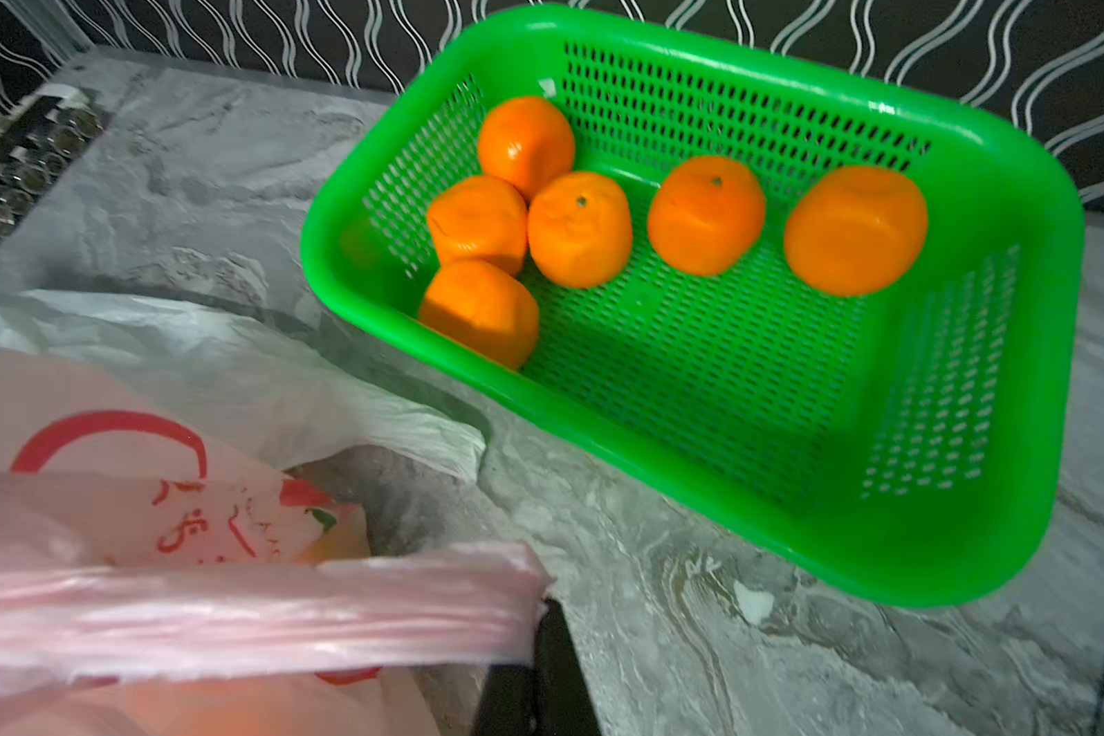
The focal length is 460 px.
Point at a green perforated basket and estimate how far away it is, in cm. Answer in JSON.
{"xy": [855, 428], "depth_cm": 29.0}
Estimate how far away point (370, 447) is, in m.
0.317
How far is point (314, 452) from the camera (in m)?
0.299
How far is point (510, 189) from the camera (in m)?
0.334
